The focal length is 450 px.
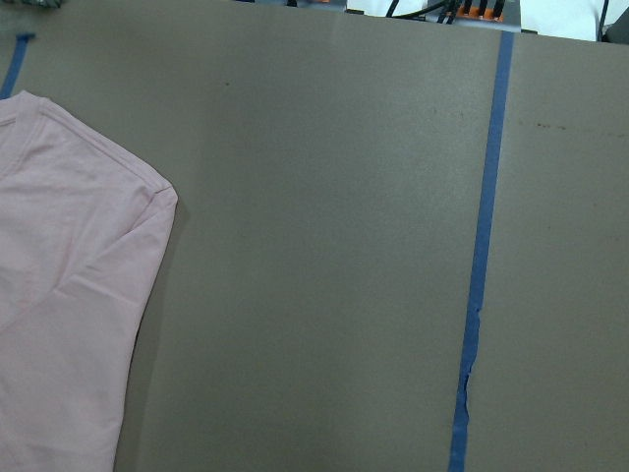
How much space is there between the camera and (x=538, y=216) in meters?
0.33

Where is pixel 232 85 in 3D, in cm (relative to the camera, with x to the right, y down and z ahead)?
(-6.8, -12.2, 37.1)

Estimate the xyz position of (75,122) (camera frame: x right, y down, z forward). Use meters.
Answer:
(-0.196, -0.091, 0.370)

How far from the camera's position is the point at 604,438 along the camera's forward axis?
0.970 feet

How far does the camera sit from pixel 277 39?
37.7cm

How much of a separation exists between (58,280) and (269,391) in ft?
0.59

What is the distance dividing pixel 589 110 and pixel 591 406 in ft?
0.71

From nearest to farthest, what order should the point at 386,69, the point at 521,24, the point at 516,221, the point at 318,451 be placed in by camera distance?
1. the point at 318,451
2. the point at 516,221
3. the point at 386,69
4. the point at 521,24

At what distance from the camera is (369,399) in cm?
31.0

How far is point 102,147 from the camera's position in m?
0.36

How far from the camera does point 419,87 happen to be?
1.181ft

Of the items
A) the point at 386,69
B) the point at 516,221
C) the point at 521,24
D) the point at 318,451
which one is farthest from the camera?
the point at 521,24

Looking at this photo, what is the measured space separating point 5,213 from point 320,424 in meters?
0.29

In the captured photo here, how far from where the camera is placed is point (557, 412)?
0.988 ft

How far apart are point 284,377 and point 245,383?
2.8 centimetres

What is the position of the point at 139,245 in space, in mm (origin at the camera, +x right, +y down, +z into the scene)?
(-133, 8, 343)

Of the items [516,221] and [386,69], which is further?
[386,69]

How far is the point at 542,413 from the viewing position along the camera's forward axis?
30.2 centimetres

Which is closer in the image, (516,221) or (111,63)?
(516,221)

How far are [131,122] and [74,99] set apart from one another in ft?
0.18

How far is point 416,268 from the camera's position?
12.91 inches

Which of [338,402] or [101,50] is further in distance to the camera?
[101,50]

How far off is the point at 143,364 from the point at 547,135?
0.34 metres
